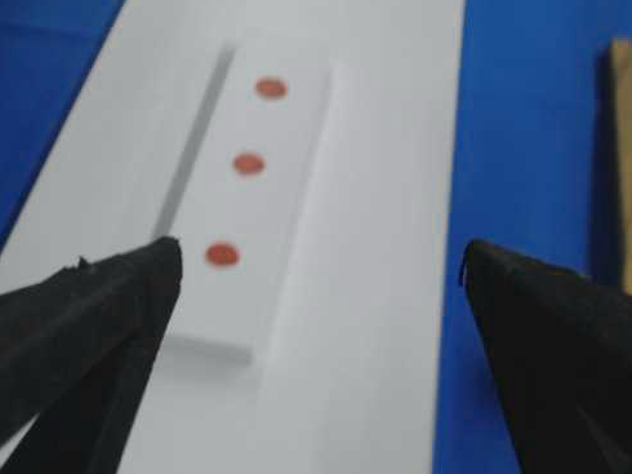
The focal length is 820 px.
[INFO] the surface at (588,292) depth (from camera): 0.123 m
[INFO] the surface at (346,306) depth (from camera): 0.420 m
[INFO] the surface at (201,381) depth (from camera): 0.390 m
